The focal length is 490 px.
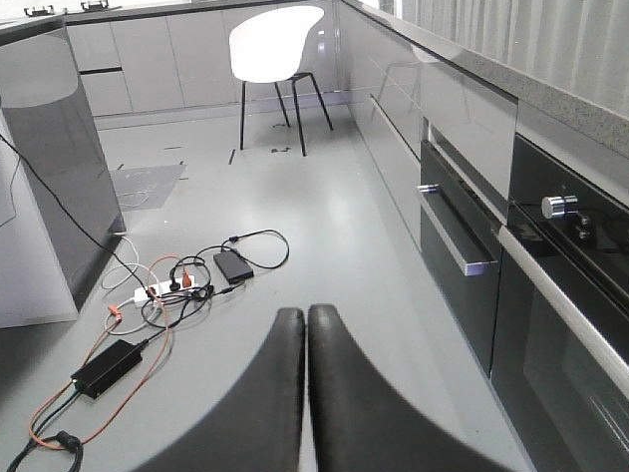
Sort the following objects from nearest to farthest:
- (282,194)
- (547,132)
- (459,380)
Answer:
(547,132) < (459,380) < (282,194)

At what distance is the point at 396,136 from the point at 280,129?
1.639 meters

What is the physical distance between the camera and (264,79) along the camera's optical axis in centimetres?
274.1

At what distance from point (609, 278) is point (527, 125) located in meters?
0.270

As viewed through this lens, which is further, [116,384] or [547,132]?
[116,384]

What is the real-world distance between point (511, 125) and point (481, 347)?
23.30 inches

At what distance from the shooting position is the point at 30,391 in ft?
4.538

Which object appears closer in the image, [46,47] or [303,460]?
[303,460]

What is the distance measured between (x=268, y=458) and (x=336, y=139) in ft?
10.101

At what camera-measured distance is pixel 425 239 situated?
163.2 centimetres

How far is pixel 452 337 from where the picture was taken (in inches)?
56.59

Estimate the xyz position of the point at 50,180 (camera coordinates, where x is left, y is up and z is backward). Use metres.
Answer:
(0.853, 0.180, -1.578)

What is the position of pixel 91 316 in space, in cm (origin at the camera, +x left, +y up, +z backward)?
(74.9, -27.1, -166.1)

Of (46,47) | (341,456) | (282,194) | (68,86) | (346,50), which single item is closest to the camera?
(341,456)

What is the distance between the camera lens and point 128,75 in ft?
11.795

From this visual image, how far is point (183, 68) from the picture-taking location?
3.562 meters

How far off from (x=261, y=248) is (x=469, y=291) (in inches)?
37.59

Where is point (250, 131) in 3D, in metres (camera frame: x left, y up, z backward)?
(0.444, 0.727, -3.386)

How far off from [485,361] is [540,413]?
27.3 centimetres

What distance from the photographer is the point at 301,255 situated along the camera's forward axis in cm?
191.5

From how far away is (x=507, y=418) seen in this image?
1129 mm

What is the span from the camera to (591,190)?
631mm
